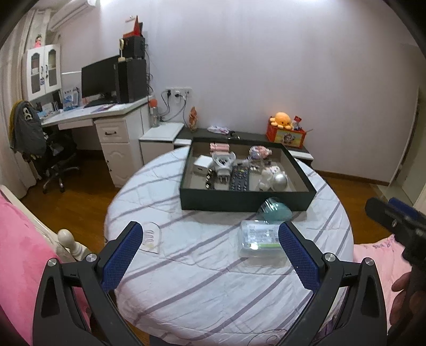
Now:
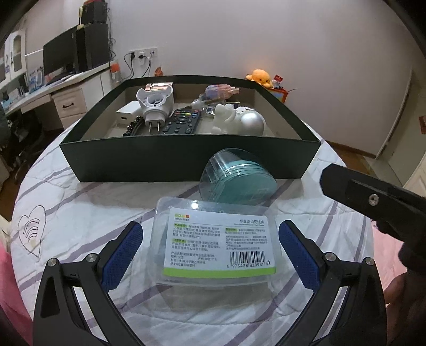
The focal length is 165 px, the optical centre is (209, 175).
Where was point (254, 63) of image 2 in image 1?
[276, 104]
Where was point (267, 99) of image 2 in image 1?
[289, 159]
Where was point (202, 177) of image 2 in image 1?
[258, 211]
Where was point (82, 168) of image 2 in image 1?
[188, 203]
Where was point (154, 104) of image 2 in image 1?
[223, 163]
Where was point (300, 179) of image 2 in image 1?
[306, 211]
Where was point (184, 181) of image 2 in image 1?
[247, 212]
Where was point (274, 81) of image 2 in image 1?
[294, 122]
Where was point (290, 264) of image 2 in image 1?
hidden
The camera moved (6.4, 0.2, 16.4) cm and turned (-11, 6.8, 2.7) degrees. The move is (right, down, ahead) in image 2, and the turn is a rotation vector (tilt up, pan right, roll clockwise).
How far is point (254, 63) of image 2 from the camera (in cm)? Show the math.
Match in image 1: (276, 104)
Lens distortion: too large to triangulate
Depth by eye ≈ 109.3 cm
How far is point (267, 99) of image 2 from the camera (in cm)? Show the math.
Match in image 1: (289, 159)
Lens distortion: too large to triangulate
Depth by eye ≈ 26.1 cm
